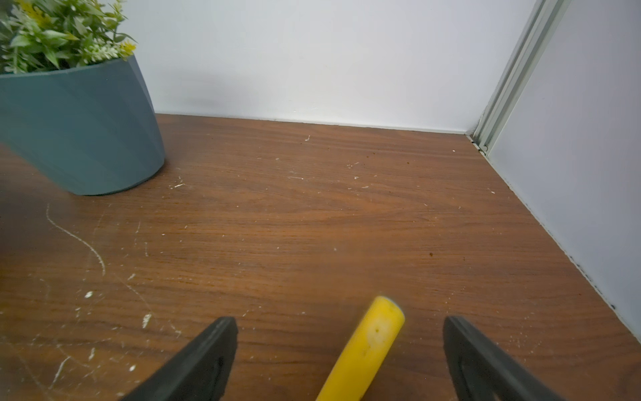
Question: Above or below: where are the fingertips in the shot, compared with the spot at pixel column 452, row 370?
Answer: Above

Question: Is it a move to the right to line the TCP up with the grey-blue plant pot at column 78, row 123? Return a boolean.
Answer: False

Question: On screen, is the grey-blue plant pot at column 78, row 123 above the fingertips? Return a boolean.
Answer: True

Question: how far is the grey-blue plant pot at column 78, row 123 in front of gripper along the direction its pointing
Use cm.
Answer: 15.1

